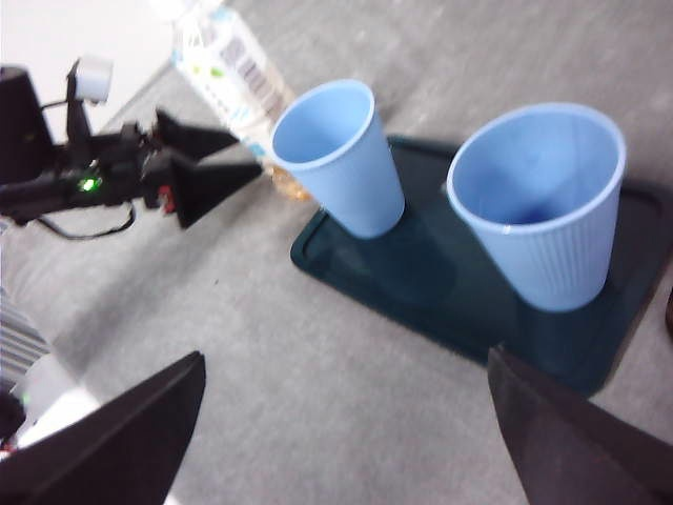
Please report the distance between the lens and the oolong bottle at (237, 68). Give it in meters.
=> 0.368 meters
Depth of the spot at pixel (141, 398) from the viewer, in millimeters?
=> 95 millimeters
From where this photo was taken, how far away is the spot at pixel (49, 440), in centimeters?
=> 8.1 centimeters
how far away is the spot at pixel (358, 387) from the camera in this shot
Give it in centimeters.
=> 33.5 centimeters
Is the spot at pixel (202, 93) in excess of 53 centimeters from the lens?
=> No
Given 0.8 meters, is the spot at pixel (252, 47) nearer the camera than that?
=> Yes
